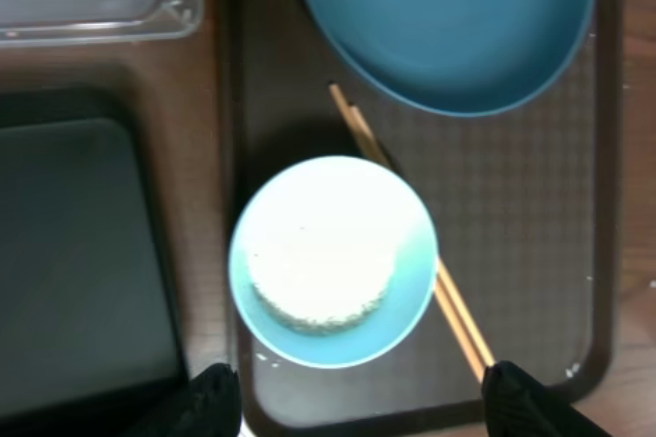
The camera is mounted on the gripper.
The arm's lateral step to align the jaws with the brown serving tray at [511, 172] is 11.5 centimeters to the right.
The forward distance from the fingertips along the tool axis to the brown serving tray at [511, 172] is 25.3 centimeters.
